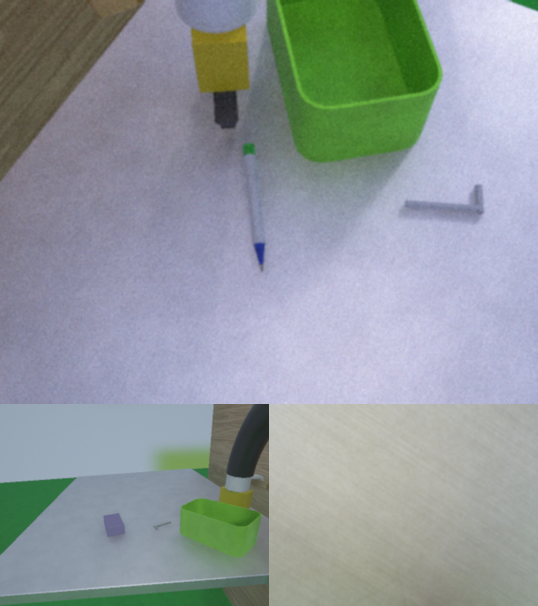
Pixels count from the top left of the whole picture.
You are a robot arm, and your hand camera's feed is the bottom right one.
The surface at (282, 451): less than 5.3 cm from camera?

no

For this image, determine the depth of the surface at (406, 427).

11.5 cm

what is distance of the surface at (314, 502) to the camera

12.2 cm

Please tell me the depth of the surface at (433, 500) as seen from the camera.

12.1 cm

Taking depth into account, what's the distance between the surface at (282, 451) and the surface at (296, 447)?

0.4 cm

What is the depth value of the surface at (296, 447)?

11.8 cm

